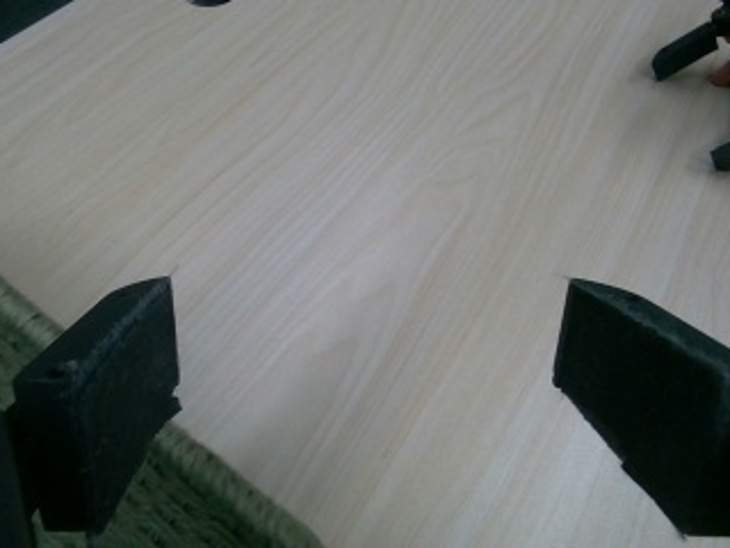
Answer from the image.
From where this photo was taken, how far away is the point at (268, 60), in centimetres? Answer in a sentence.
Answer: The point at (268, 60) lies at roughly 37.4 centimetres from the camera.
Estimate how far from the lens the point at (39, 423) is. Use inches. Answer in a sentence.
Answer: The camera sees the point at (39, 423) at a depth of 2.4 inches.
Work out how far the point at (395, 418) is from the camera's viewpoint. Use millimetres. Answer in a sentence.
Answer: In camera coordinates, the point at (395, 418) has a depth of 245 millimetres.
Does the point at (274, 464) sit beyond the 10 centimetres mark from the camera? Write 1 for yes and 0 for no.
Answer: 1
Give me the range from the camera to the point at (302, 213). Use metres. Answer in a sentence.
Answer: The point at (302, 213) has a depth from the camera of 0.301 metres.
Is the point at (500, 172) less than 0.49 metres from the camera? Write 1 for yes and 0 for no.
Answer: 1
